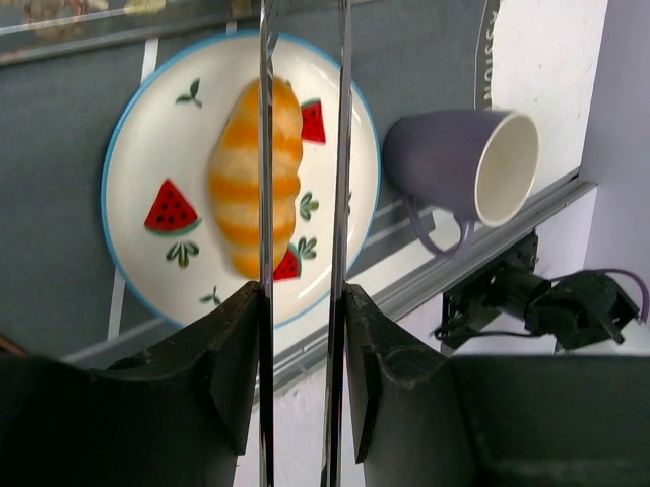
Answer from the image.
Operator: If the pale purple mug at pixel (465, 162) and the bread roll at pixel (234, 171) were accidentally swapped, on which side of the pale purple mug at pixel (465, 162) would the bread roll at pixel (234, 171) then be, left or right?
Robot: right
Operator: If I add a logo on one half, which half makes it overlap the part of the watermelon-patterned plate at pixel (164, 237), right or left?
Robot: left
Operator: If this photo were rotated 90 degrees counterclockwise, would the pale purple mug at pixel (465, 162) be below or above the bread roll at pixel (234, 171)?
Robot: above
